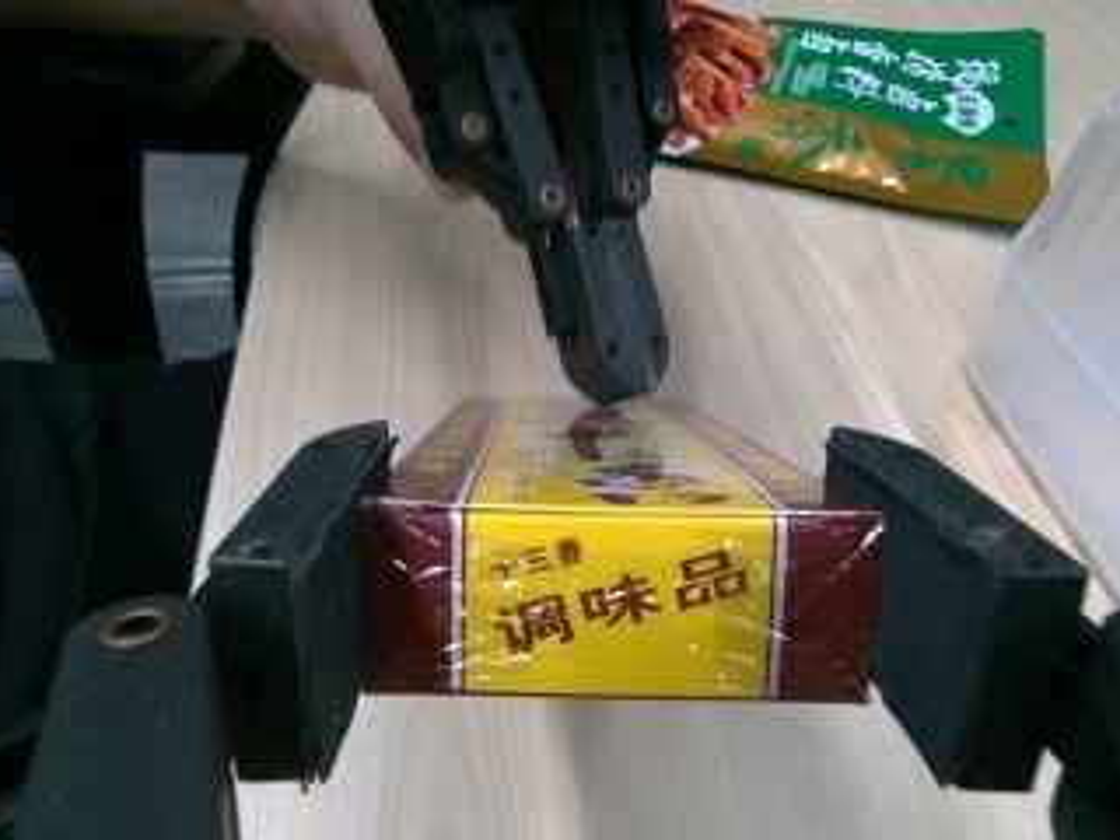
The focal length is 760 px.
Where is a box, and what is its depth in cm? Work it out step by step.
Position in the image: (610, 558)
Edge pixels: (368, 544), (879, 554)
Apparent size = sqrt((879 - 368)**2 + (554 - 544)**2) = 511 px
True size ~ 4.9 cm
Distance from the camera = focal length * true size / apparent size = 760 * 4.9 / 511 = 7.3 cm
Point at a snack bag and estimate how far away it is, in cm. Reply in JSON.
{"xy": [883, 113], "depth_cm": 36.3}
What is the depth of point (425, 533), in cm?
7.2
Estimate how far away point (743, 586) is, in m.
0.073
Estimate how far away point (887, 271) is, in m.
0.309
